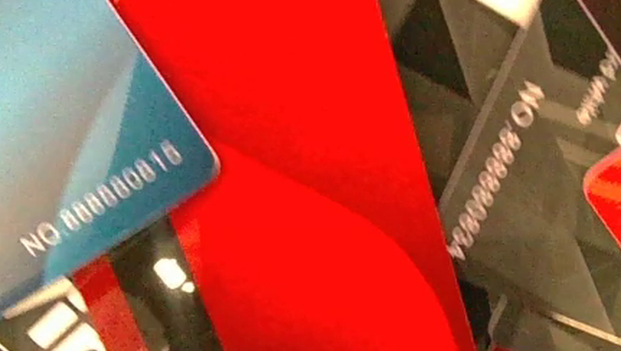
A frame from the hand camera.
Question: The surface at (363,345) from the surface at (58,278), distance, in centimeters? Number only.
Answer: 4.5

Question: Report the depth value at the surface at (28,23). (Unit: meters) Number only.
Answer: 0.087

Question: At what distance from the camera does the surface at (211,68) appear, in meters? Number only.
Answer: 0.086

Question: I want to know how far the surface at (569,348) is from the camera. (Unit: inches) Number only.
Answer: 3.6

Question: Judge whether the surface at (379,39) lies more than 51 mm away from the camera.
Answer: yes

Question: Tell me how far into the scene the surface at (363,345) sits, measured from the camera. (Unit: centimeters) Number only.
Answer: 9.3

